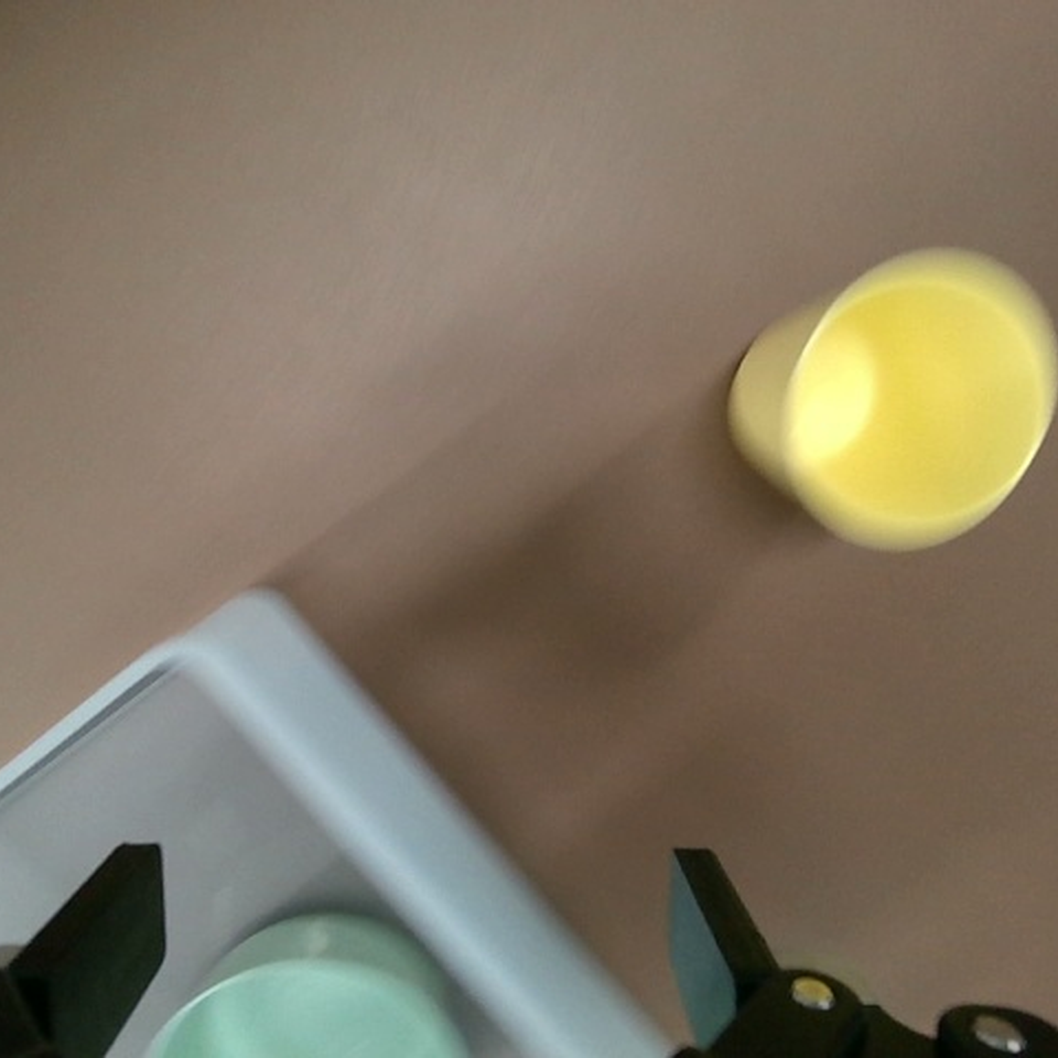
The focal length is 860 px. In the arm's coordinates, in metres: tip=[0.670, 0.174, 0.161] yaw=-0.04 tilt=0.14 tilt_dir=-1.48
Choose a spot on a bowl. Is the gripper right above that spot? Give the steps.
Bowl: pixel (303, 999)
Where the gripper would land: (438, 599)
Error right in the picture ≈ -0.060 m
Error up in the picture ≈ -0.162 m
Picture right, in the arm's axes = (cos(yaw), sin(yaw)) = (cos(-0.04), sin(-0.04)) = (0.999, -0.040)
Picture up, in the arm's axes = (-sin(yaw), cos(yaw)) = (0.040, 0.999)
Move = error right × picture right + error up × picture up = -0.060 × (0.999, -0.040) + (-0.162) × (0.040, 0.999) = (-0.066, -0.159) m
Goal = tip + move = (0.670, 0.174) + (-0.066, -0.159) = (0.604, 0.015) m
Length of the move = √((-0.066)² + (-0.159)²) = 0.172 m
Lined up (within 0.02 m)? 0.172 ≥ 0.02, so no
